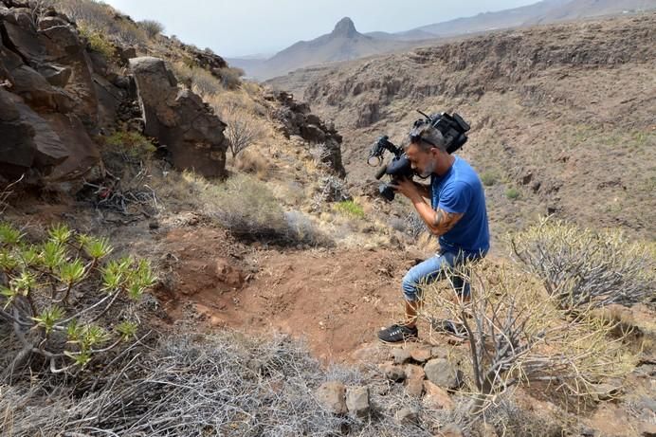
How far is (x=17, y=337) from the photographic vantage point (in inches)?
78.2

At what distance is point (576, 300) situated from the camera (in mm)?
4227

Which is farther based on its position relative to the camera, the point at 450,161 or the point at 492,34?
the point at 492,34

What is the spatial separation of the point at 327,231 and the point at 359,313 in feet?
8.17

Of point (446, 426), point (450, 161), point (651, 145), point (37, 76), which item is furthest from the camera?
point (651, 145)

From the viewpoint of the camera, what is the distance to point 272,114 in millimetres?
14555

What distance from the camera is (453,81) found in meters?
39.0

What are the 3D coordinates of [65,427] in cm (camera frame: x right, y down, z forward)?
(-116, 92, 166)

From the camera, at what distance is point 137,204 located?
4547mm

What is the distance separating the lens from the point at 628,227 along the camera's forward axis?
17.7m

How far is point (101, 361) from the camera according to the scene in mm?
2047

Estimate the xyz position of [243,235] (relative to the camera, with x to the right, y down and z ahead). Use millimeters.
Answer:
(-1098, 221, 4871)

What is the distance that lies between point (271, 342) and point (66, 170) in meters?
2.87

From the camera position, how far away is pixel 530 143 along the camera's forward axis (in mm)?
28156

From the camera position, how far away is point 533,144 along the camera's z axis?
27.9m

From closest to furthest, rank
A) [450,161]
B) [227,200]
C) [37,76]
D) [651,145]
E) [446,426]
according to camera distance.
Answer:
1. [446,426]
2. [450,161]
3. [37,76]
4. [227,200]
5. [651,145]

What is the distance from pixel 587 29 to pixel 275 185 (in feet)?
127

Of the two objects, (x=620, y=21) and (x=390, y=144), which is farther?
(x=620, y=21)

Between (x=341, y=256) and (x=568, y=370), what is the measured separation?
2.77 meters

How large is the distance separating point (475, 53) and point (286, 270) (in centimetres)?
4268

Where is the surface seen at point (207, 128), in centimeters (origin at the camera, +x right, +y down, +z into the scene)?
(-208, -155, 647)

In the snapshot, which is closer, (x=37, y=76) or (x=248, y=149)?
(x=37, y=76)

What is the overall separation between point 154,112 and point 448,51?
43151 mm
